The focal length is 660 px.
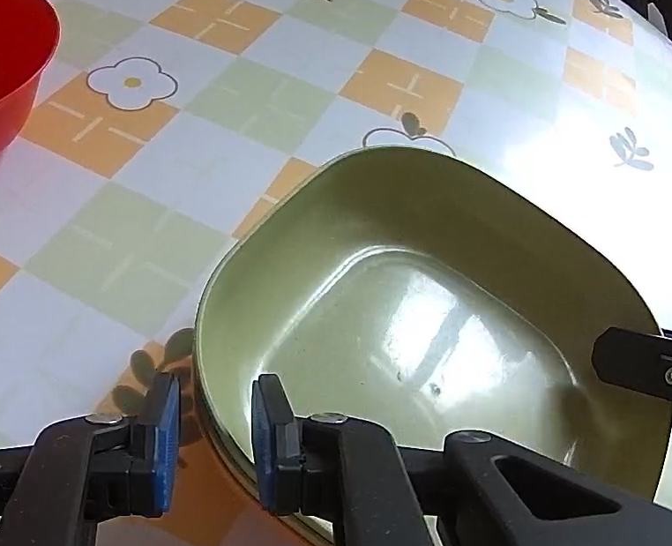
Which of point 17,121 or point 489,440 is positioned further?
point 17,121

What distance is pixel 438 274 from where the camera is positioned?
0.745 ft

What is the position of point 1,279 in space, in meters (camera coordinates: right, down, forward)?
(-0.119, 0.003, 0.214)

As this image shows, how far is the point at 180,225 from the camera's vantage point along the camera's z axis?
25.1 cm

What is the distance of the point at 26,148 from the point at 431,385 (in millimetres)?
191

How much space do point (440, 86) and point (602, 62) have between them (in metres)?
0.162

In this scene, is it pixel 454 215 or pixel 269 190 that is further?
pixel 269 190

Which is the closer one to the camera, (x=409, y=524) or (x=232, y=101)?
(x=409, y=524)

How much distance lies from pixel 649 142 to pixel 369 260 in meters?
0.257

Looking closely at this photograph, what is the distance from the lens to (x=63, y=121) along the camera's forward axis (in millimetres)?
270

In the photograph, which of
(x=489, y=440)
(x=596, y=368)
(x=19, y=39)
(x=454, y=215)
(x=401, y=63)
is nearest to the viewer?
(x=489, y=440)

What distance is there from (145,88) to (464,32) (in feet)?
0.703

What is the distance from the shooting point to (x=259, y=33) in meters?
0.345

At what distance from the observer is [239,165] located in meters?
0.278

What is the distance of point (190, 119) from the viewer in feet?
0.949

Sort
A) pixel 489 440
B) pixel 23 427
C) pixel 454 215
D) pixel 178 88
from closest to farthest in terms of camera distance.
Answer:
pixel 489 440 < pixel 23 427 < pixel 454 215 < pixel 178 88

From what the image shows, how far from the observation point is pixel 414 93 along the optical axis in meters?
0.342

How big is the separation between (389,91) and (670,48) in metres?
0.318

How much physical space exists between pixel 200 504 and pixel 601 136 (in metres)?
0.306

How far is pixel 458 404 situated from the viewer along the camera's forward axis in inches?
7.77

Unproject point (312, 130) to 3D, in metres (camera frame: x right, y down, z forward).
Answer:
(-0.010, -0.066, 0.304)

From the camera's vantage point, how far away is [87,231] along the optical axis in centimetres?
23.8

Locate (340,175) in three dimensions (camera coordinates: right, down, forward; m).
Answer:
(0.002, -0.031, 0.211)
